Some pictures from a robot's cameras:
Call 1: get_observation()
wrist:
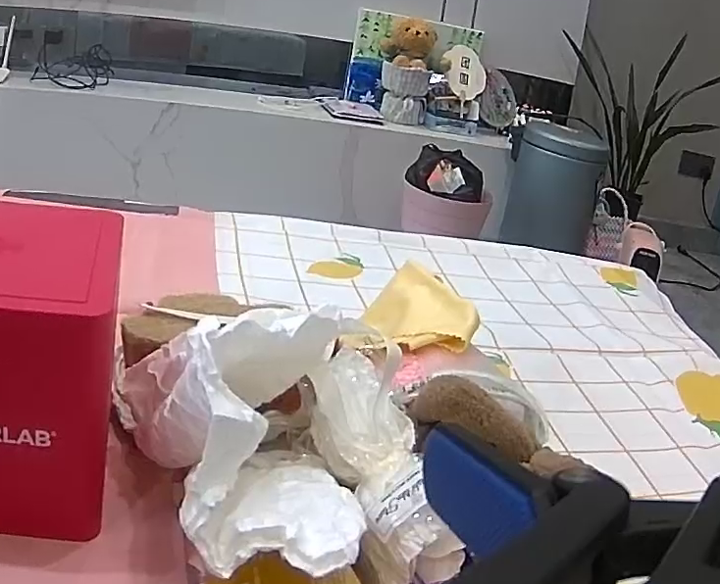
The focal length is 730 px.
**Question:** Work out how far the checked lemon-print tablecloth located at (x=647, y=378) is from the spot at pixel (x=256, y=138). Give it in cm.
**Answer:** 140.0

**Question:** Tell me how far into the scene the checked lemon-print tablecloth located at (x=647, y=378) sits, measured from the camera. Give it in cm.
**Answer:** 56.9

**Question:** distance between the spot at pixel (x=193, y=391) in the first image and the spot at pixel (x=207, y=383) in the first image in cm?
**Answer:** 2.1

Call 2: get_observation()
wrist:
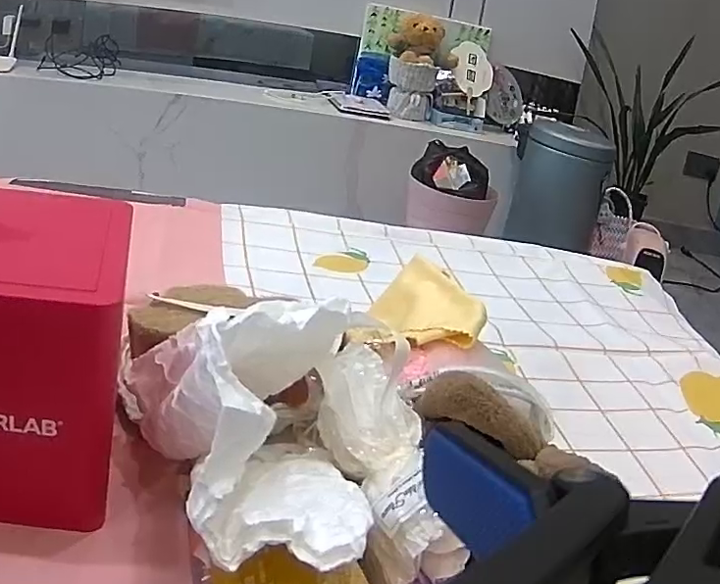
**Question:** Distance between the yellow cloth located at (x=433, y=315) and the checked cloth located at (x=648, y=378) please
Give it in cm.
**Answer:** 24.2

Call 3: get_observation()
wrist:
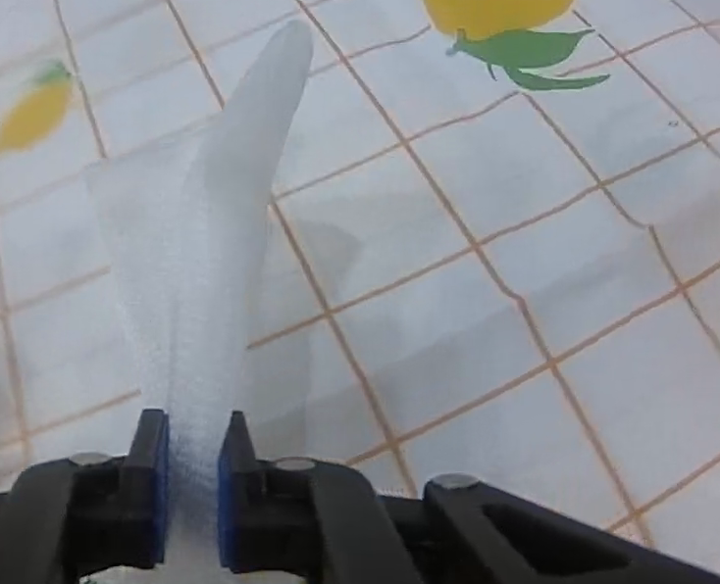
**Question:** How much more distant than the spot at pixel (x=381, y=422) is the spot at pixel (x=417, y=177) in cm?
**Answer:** 4.2

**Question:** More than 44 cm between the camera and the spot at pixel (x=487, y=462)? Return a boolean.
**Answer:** False

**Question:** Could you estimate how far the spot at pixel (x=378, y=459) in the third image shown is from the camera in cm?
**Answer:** 18.9

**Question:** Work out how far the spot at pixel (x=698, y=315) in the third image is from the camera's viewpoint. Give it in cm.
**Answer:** 20.0

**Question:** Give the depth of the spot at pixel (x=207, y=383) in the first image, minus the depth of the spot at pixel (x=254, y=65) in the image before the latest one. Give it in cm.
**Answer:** -173.8

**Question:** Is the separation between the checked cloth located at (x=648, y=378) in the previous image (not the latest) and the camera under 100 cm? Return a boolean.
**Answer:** True

